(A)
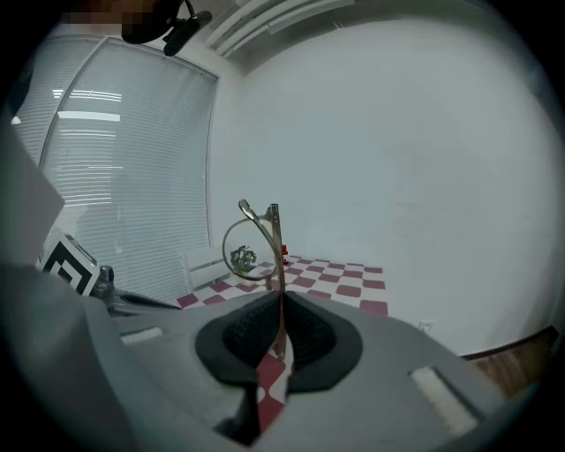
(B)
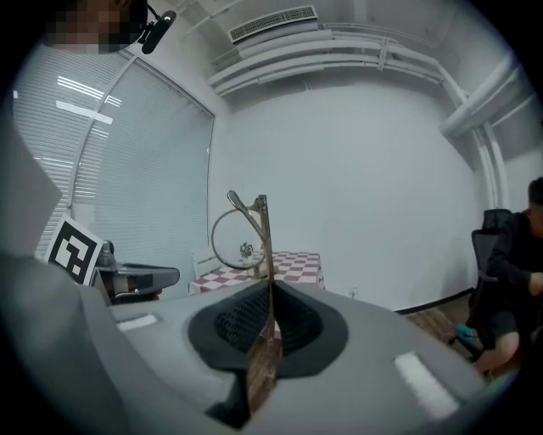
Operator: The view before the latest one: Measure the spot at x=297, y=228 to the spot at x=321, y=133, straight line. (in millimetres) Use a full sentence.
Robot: Measured point to point, the spot at x=297, y=228 and the spot at x=321, y=133 are 574 mm apart.
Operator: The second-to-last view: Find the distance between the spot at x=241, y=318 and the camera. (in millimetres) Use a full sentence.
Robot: As far as I can tell, the spot at x=241, y=318 is 64 mm from the camera.
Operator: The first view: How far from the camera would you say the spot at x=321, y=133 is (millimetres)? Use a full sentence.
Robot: The camera sees the spot at x=321, y=133 at a depth of 650 mm.
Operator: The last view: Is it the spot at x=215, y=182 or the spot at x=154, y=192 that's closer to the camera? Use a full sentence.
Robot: In the comparison between the spot at x=215, y=182 and the spot at x=154, y=192, the closer to the camera is the spot at x=154, y=192.
